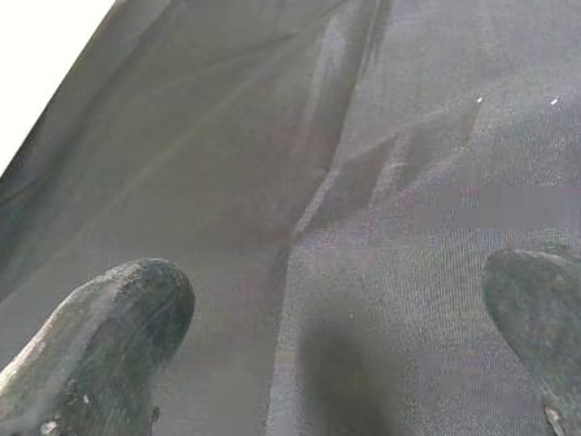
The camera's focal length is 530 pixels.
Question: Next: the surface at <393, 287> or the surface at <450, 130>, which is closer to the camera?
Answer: the surface at <393, 287>

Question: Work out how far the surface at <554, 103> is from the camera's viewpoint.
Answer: 6.8 inches

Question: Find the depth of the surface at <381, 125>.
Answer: 7.8 inches

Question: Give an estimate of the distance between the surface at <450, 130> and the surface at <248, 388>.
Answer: 4.4 inches

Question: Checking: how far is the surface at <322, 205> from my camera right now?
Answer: 7.5 inches

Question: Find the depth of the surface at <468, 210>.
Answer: 6.6 inches

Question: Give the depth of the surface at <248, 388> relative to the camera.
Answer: 6.1 inches

